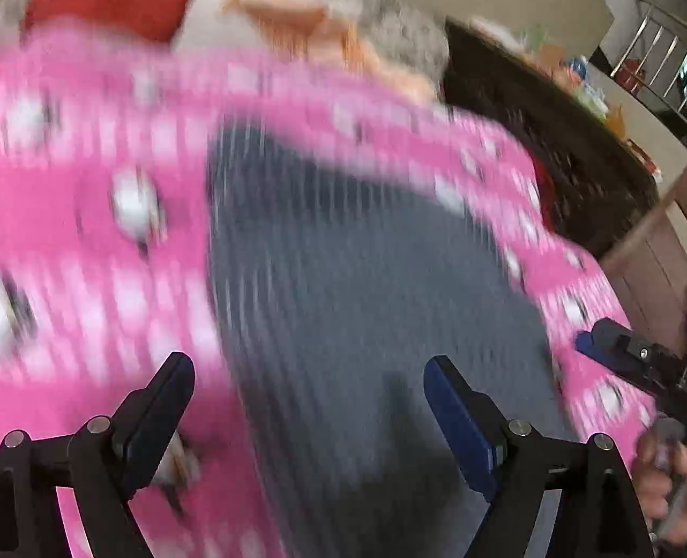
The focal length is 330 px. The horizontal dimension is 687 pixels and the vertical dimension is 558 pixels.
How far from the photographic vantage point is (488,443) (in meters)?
0.072

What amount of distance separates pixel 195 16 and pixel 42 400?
0.710 m

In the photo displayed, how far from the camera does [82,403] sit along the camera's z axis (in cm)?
11.1

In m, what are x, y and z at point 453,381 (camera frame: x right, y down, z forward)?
(0.037, 0.034, 0.102)

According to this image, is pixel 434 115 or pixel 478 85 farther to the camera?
pixel 478 85

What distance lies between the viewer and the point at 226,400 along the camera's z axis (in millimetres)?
150

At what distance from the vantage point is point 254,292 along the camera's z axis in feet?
0.569

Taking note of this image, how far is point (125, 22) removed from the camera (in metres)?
0.390

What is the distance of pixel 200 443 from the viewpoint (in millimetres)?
131

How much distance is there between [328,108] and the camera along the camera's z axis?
314 millimetres

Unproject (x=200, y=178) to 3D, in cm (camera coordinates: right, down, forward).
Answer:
(-9.1, -6.6, 19.2)

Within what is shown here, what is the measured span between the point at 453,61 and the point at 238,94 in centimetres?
111.7

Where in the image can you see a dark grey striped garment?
(357,300)

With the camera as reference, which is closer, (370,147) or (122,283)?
(122,283)

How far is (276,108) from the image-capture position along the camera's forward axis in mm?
273

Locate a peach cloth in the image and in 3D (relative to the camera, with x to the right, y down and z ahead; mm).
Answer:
(303, 16), at (-59, -482, 465)

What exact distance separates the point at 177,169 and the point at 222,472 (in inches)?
7.06

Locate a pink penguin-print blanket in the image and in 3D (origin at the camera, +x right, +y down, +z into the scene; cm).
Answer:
(46, 247), at (-17.1, -1.8, 13.3)

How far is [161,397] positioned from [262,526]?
3.57 inches
